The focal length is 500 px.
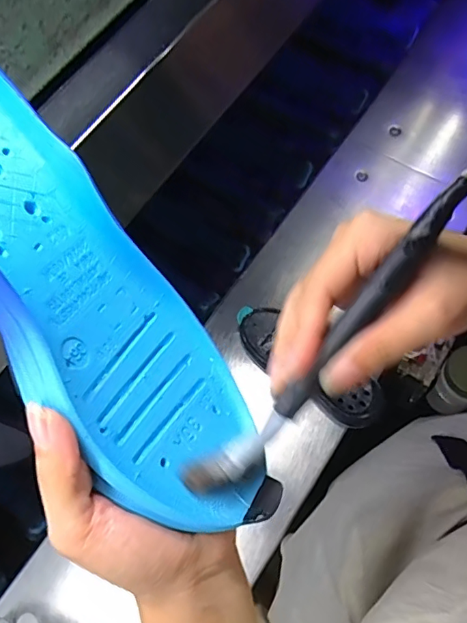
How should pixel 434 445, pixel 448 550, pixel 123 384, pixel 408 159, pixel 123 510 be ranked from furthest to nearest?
pixel 408 159 → pixel 434 445 → pixel 448 550 → pixel 123 384 → pixel 123 510

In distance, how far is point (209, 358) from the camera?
26.6 cm

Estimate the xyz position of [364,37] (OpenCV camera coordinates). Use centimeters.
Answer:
(27.3, -56.9, 105.0)

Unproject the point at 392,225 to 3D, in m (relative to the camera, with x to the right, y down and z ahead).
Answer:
(0.070, -0.038, 0.222)

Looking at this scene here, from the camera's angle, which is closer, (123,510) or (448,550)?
(123,510)

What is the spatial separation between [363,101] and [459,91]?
6.71 inches

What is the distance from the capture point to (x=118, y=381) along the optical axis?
0.231 m

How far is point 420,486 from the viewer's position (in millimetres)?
434

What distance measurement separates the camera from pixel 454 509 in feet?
1.247

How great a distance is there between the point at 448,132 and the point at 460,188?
77.1cm

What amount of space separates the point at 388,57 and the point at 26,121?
1.056 metres

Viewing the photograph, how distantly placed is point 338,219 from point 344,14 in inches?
20.36

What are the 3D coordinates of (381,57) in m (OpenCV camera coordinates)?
(0.315, -0.538, 1.070)

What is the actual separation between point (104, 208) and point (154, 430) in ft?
0.347

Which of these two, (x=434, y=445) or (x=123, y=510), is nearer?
(x=123, y=510)

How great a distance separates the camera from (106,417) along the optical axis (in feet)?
0.717

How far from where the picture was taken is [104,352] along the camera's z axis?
230mm

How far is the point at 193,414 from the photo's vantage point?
249 millimetres

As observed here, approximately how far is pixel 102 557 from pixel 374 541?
26.3cm

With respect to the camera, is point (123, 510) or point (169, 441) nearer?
point (123, 510)

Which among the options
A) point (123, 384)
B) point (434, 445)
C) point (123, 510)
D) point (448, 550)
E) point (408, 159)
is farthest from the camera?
point (408, 159)

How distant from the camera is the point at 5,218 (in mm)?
211

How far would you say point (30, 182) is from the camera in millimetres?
224
